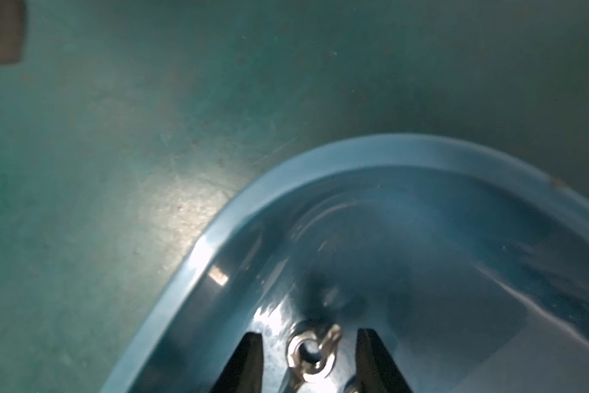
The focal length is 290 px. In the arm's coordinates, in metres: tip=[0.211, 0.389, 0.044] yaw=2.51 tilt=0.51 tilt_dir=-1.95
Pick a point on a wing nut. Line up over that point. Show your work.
Wing nut: pixel (307, 355)
Going straight down, the gripper lands at: (310, 320)
Error right in the picture ≈ -0.001 m
Error up in the picture ≈ -0.013 m
Picture right, in the arm's axes = (cos(yaw), sin(yaw)) = (cos(2.51), sin(2.51)) = (-0.807, 0.590)
Picture up, in the arm's axes = (-sin(yaw), cos(yaw)) = (-0.590, -0.807)
Move = error right · picture right + error up · picture up = -0.001 · (-0.807, 0.590) + (-0.013) · (-0.590, -0.807) = (0.008, 0.010) m
Target = tip + move = (0.211, 0.389) + (0.008, 0.010) = (0.219, 0.399) m
Length of the move = √(0.008² + 0.010²) = 0.013 m
Lined up before the move (within 0.02 m)? 0.013 < 0.02, so yes
